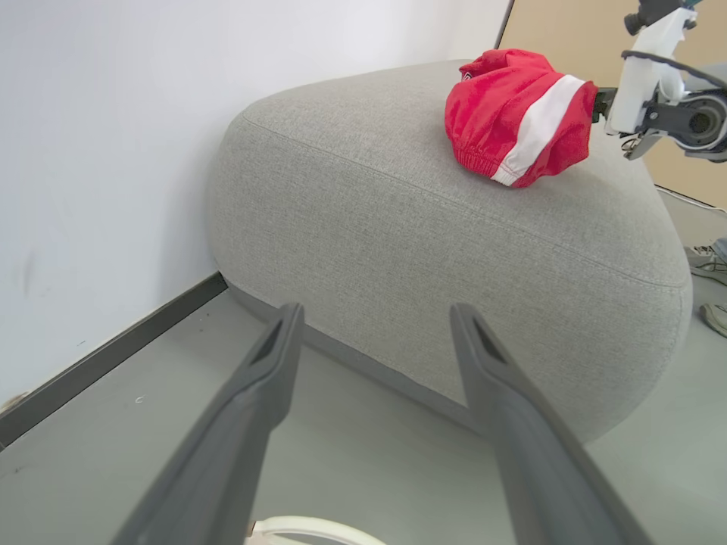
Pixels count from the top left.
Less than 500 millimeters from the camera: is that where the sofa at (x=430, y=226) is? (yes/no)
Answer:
Yes.
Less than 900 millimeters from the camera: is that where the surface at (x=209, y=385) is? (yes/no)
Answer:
Yes.
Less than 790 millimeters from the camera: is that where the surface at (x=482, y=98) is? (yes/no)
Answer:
Yes.
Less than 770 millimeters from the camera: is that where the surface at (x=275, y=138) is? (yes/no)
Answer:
Yes.
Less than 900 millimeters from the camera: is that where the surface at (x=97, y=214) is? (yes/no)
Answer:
Yes.
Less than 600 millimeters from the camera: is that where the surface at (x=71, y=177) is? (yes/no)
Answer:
Yes.
